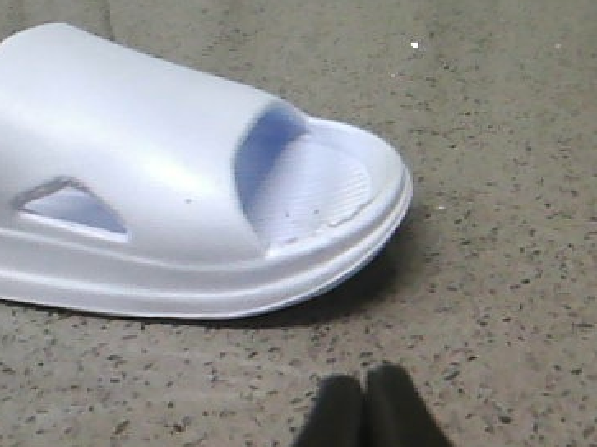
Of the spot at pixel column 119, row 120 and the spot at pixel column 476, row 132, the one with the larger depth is the spot at pixel column 476, row 132.
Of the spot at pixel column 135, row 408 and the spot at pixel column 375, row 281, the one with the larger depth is the spot at pixel column 375, row 281.
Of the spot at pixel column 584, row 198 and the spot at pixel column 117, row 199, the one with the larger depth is the spot at pixel column 584, row 198.
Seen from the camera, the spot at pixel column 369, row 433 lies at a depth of 9.4 cm.
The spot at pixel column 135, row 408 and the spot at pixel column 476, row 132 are 18.3 cm apart.
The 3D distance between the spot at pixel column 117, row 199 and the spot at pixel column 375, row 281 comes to 7.8 cm.
